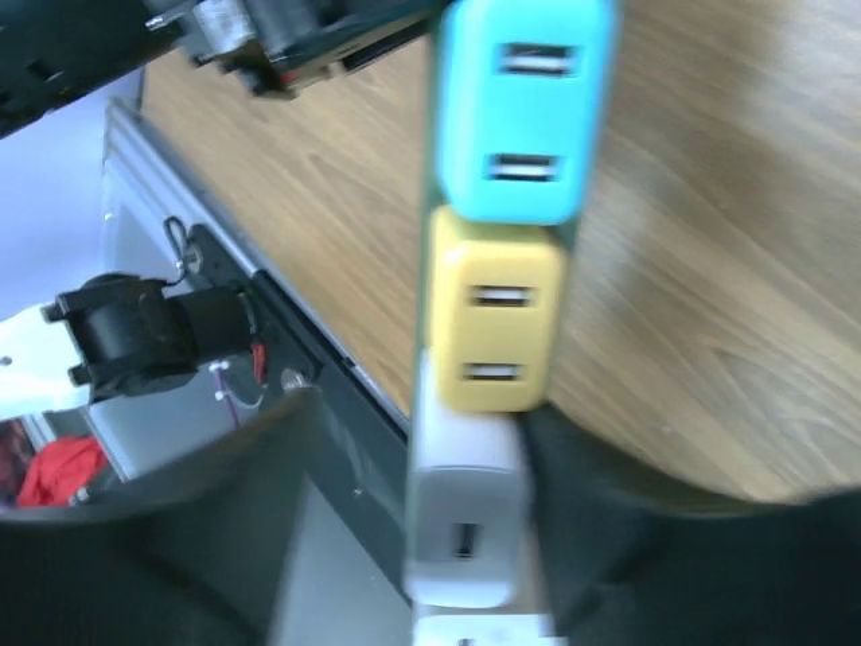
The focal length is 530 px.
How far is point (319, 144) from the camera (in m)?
0.367
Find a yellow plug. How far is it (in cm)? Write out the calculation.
Position in the image: (498, 275)
Endpoints: (428, 307), (557, 315)
Apparent span = √((557 - 428)² + (315 - 307)²) = 129 px
Actual span ≈ 2.7 cm
Depth = focal length · actual span / apparent span = 530 · 2.7 / 129 = 11.1 cm
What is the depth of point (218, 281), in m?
0.486
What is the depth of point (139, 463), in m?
0.782
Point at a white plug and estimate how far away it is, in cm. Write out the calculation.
Position in the image: (467, 508)
Endpoints: (410, 479), (528, 484)
Apparent span = √((528 - 410)² + (484 - 479)²) = 118 px
Actual span ≈ 2.5 cm
Depth = focal length · actual span / apparent span = 530 · 2.5 / 118 = 11.2 cm
